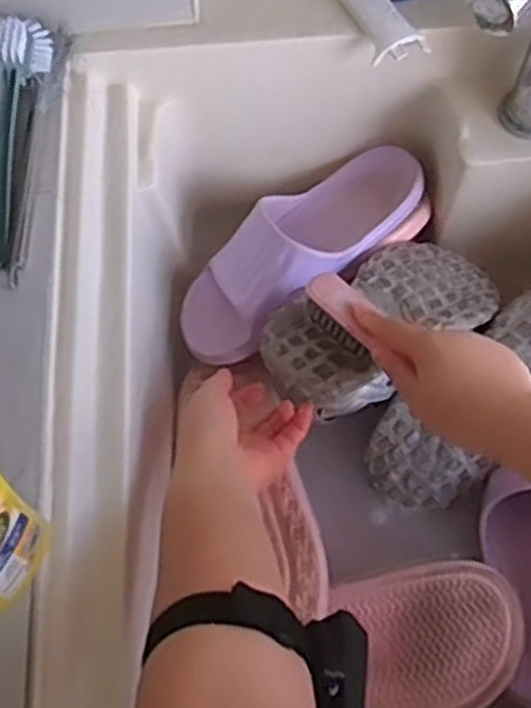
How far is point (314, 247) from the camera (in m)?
0.68
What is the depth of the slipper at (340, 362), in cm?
68.6
